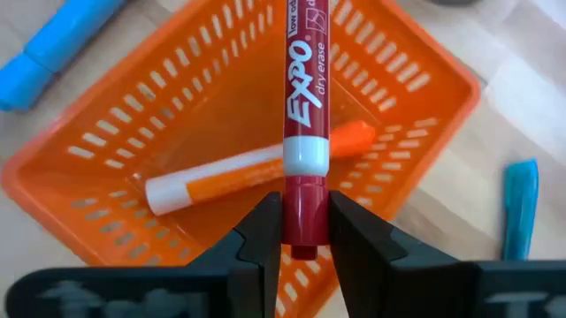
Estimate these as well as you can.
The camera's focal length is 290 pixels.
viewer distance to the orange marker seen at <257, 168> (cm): 14.6
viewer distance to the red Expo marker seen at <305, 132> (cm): 10.3
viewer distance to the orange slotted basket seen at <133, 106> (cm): 12.2
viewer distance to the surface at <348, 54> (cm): 15.4
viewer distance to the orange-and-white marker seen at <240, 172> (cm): 14.4
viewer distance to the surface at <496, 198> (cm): 18.6
